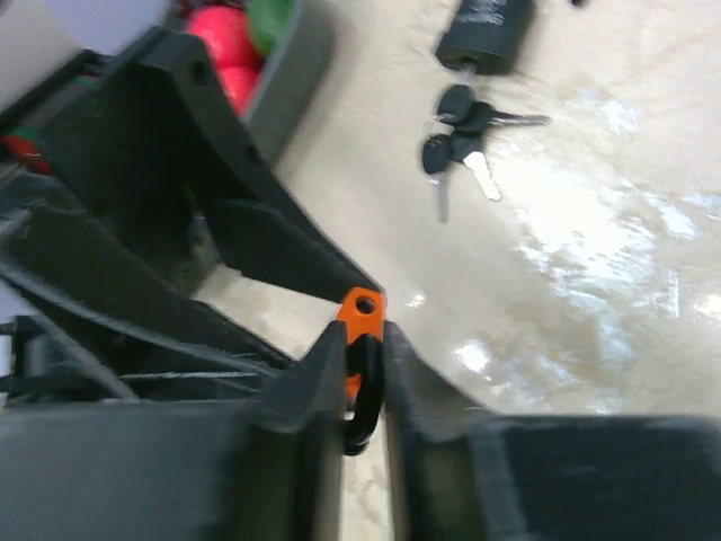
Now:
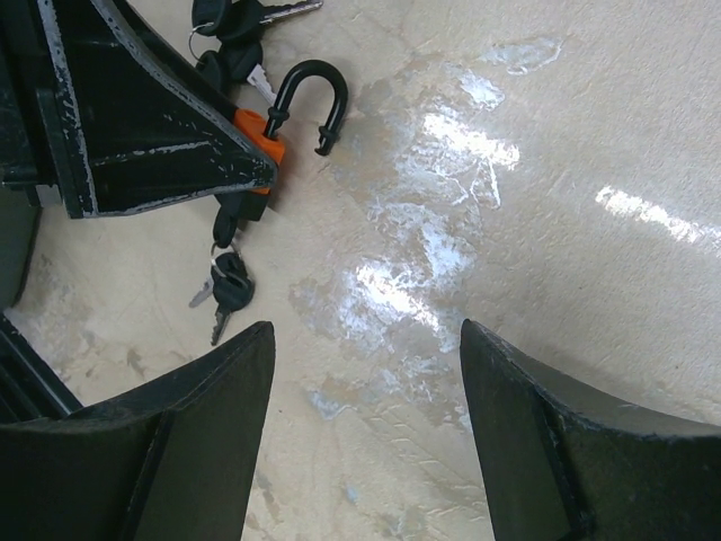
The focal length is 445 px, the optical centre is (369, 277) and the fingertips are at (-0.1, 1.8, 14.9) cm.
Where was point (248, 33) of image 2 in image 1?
[480, 129]
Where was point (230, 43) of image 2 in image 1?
[461, 132]
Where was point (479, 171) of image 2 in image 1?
[664, 286]
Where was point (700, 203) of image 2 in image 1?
out of view
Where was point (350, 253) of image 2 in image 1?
[528, 321]
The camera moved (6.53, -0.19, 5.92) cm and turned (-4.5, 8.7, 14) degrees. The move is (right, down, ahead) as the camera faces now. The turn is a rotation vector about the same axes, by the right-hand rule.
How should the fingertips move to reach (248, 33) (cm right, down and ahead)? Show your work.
Match in image 1: (480, 129)
Lens distortion: small
With the camera's turn undone = (480, 129) rotated by (4.5, -8.7, -14) degrees = (370, 78)
Shift in x = 370 - 248 = 122 px
Pixels from centre = 370 - 369 = 1 px
Depth = (focal length · move right - pixels from centre · move ahead) / shift = (445 · 6.53 - 1 · 5.92) / 122 = (2905.85 - 5.92) / 122 = 2899.93 / 122 = 23.8 cm
Right of the camera ≈ -6.6 cm
Down from the camera ≈ -13.2 cm
From the fingertips = (right, down, depth) - fingertips = (-6.6, -13.2, 23.8) - (-0.1, 1.8, 14.9) = (-6.5, -15.0, 8.9) cm
Would the fingertips close on that exact spot? no
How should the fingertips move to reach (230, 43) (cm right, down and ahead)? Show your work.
Match in image 1: (461, 132)
Lens distortion: small
With the camera's turn undone = (461, 132) rotated by (4.5, -8.7, -14) degrees = (352, 85)
Shift in x = 352 - 230 = 122 px
Pixels from centre = 352 - 369 = -17 px
Depth = (focal length · move right - pixels from centre · move ahead) / shift = (445 · 6.53 - (-17) · 5.92) / 122 = (2905.85 - (-100.64)) / 122 = 3006.49 / 122 = 24.6 cm
Right of the camera ≈ -7.8 cm
Down from the camera ≈ -13.1 cm
From the fingertips = (right, down, depth) - fingertips = (-7.8, -13.1, 24.6) - (-0.1, 1.8, 14.9) = (-7.7, -14.9, 9.7) cm
Would the fingertips close on that exact spot? no
